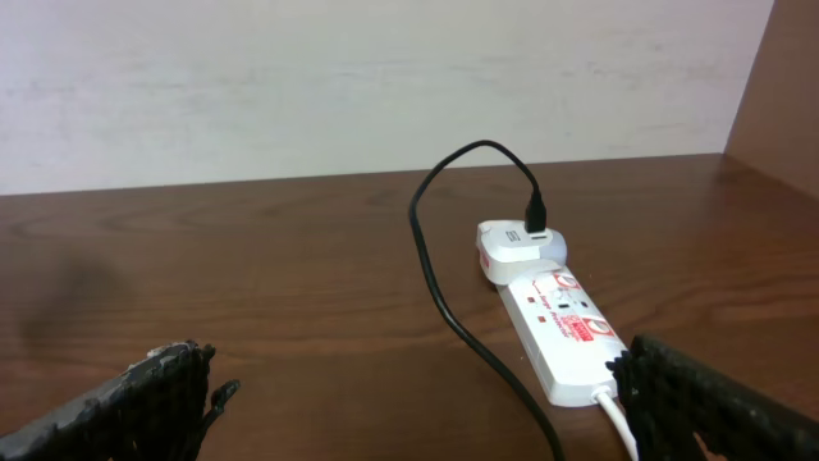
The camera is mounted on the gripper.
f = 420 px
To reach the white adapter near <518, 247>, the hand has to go right.
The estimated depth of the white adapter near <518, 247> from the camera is 35 cm.
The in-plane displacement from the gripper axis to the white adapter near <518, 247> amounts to 9 cm to the right and 9 cm down.
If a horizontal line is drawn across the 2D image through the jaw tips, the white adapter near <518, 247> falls above it.
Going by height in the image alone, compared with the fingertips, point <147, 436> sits lower.
